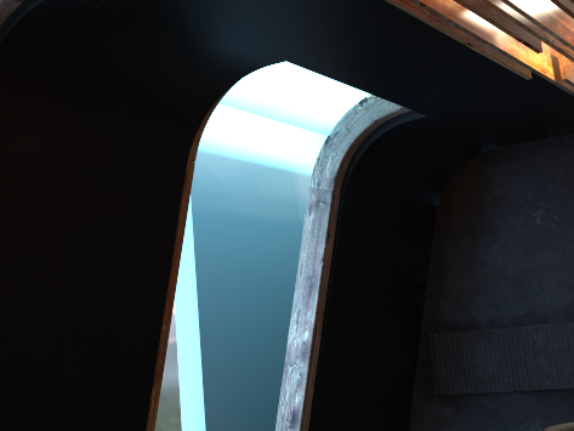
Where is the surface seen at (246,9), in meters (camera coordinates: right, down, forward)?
(-0.17, -0.88, 4.47)

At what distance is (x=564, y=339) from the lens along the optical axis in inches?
309

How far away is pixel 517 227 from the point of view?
809cm

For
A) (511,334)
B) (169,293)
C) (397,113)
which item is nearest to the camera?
(169,293)

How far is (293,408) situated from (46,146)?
3.02 m

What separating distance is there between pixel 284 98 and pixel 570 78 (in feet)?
9.53

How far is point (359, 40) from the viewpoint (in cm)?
507

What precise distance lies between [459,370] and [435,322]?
0.39m

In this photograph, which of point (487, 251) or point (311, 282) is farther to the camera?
point (487, 251)

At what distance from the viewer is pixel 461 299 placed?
827 cm

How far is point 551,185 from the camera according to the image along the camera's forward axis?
7983mm

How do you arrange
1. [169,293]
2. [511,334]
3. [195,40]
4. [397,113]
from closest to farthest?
1. [195,40]
2. [169,293]
3. [397,113]
4. [511,334]

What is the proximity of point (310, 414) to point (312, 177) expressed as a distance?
152 cm

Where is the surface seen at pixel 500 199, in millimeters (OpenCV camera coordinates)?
(1580, -133, 8168)

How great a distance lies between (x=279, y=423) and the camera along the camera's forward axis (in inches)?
279

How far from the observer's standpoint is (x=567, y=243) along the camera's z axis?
7.90 metres

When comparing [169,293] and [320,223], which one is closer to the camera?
[169,293]

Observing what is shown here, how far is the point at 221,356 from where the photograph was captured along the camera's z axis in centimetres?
775

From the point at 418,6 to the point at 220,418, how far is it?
4079mm

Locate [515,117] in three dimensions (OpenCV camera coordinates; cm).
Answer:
(149, -65, 711)

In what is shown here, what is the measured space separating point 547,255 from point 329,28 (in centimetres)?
372

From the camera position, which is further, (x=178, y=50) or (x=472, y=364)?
(x=472, y=364)

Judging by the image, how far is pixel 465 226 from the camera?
829cm
